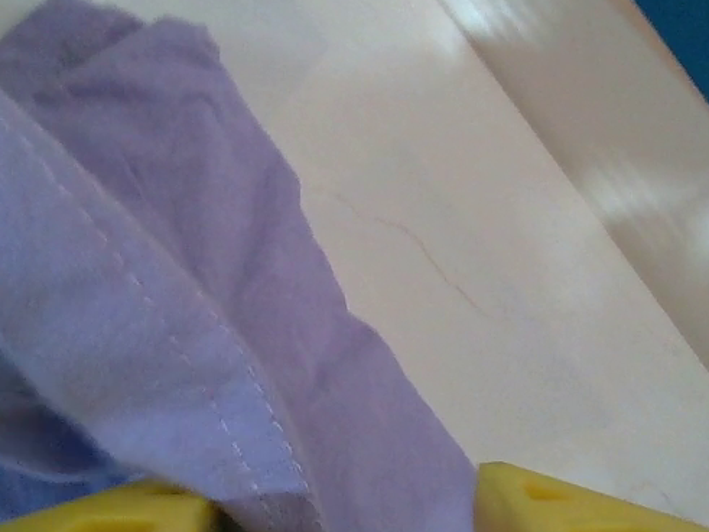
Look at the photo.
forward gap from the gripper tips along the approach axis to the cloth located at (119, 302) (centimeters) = 0.8
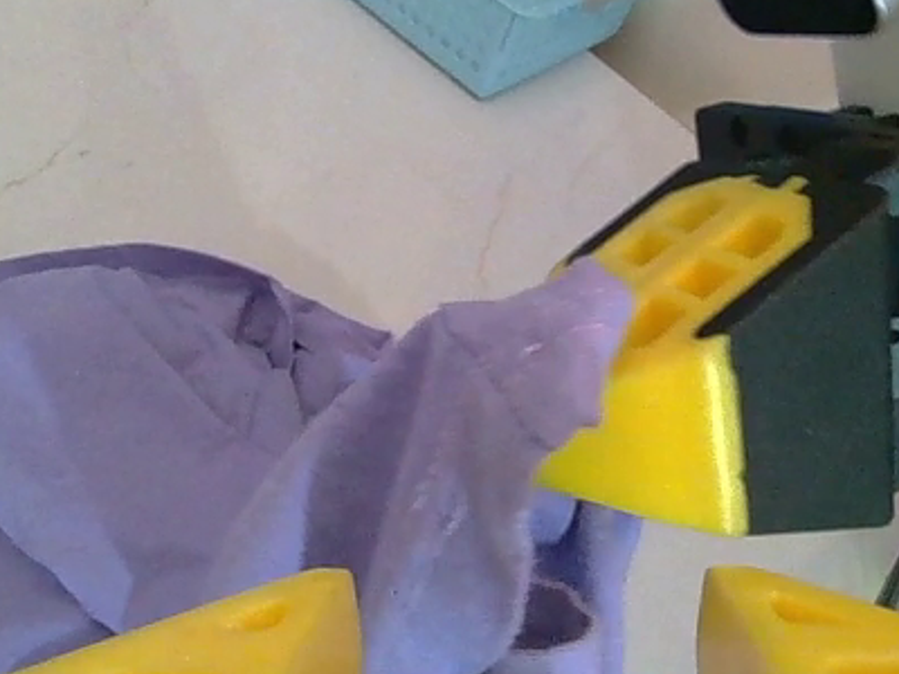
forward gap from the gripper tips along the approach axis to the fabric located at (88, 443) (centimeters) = 20.1
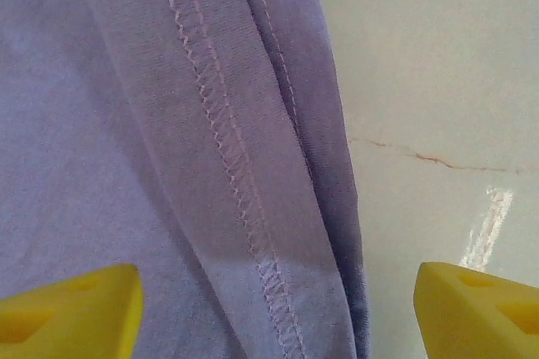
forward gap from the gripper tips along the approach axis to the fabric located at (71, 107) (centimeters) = 7.0
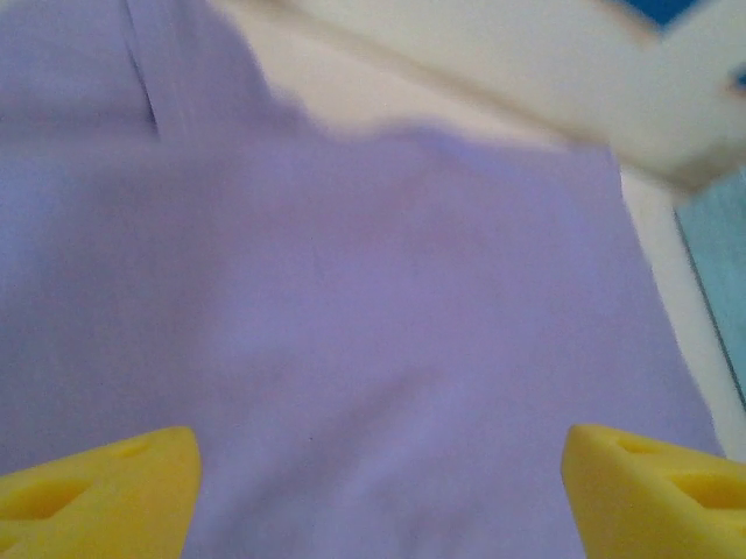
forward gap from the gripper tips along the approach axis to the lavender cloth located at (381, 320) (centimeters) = 19.0
